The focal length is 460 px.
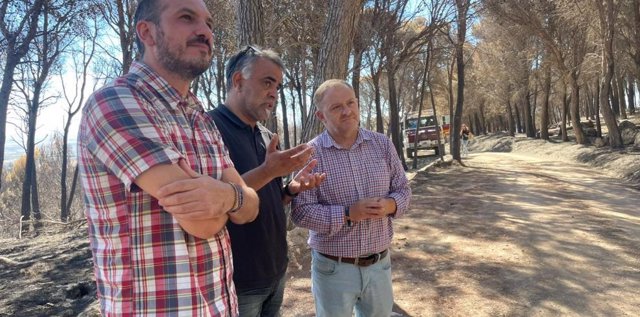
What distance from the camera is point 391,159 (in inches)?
108

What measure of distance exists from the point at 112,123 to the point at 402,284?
169 inches

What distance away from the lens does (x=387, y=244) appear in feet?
8.68

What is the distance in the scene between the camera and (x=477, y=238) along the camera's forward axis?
663 centimetres

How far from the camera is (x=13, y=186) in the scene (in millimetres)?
42344

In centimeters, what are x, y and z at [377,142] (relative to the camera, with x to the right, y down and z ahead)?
(35, -10, 276)

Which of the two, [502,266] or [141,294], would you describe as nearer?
[141,294]

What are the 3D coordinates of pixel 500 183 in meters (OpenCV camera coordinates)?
(4.79, 0.66, 12.10)

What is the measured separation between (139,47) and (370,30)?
1124 centimetres

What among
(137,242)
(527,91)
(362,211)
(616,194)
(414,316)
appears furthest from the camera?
(527,91)

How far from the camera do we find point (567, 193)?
9.98 meters

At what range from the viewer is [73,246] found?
8.50 metres

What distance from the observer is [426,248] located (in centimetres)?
631

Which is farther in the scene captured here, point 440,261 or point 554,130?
point 554,130

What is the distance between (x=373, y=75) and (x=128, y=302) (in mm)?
14151

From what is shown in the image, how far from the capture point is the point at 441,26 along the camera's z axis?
45.6 feet

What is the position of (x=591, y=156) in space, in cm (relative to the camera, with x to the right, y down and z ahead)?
(956, -7, 1606)

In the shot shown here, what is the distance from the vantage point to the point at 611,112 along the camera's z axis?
16.2 metres

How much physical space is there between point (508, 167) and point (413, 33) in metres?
5.83

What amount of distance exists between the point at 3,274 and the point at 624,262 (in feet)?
28.5

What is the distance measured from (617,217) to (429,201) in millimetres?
3526

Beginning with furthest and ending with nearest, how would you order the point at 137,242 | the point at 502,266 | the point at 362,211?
the point at 502,266, the point at 362,211, the point at 137,242

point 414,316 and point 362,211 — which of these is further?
point 414,316
